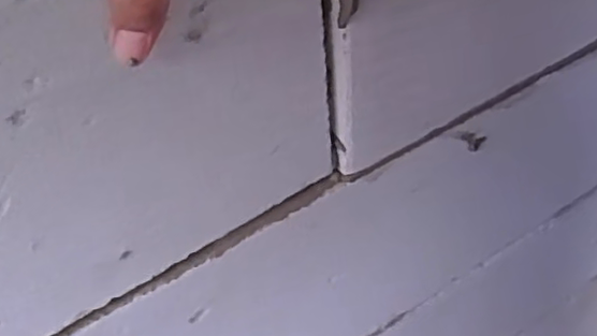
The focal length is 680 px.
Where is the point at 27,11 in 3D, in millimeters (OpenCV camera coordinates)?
(-111, -64, 271)

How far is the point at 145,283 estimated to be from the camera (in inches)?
15.82

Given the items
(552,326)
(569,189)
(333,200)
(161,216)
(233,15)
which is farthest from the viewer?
(552,326)

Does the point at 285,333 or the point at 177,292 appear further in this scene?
the point at 285,333

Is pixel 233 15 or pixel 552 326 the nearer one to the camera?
pixel 233 15

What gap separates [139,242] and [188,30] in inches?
4.97

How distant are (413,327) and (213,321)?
253mm

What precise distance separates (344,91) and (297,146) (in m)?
0.04

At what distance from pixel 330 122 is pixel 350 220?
0.08 meters

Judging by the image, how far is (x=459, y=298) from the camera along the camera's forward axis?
66.2cm

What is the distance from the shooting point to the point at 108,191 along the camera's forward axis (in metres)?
0.35

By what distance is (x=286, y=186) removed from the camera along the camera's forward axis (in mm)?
436

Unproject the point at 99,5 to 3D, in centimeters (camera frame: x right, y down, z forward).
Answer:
(-8.7, -7.0, 28.9)

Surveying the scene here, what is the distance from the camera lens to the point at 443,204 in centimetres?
55.1

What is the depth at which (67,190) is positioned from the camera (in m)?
0.33

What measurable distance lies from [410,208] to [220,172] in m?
0.18

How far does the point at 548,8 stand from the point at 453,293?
0.28m

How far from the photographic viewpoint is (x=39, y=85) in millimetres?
292

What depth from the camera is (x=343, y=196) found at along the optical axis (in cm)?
46.2

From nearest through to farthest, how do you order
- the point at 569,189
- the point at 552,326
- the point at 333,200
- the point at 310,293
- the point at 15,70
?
the point at 15,70
the point at 333,200
the point at 310,293
the point at 569,189
the point at 552,326

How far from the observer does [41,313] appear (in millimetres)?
363

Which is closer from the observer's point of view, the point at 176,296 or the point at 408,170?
the point at 176,296

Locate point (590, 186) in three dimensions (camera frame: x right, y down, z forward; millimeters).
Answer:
(285, 17, 697)
